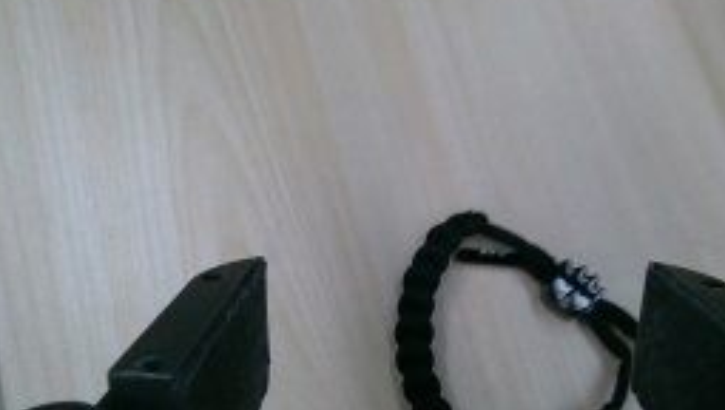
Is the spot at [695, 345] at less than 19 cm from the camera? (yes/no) yes
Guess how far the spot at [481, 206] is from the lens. approximately 18.2 cm
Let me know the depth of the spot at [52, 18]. approximately 19.9 cm
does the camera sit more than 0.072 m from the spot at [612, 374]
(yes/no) yes
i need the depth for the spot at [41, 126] approximately 18.9 cm
